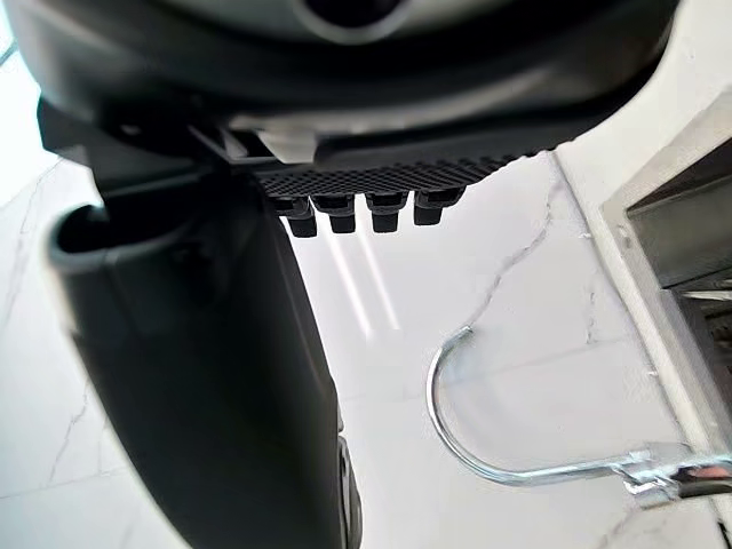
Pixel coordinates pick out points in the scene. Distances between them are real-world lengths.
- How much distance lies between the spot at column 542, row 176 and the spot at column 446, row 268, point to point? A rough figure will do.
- Around 8 inches, point to point.
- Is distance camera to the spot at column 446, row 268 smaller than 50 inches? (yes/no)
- yes
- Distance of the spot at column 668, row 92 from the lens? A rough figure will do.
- 12 inches from the camera.
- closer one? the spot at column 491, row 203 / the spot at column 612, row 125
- The spot at column 612, row 125.
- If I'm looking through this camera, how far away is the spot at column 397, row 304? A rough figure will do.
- Close to 23 inches.
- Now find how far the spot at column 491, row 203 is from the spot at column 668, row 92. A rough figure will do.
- Somewhere around 10 inches.
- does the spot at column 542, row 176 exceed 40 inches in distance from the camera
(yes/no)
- no
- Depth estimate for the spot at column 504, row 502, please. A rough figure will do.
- Estimated at 21 inches.
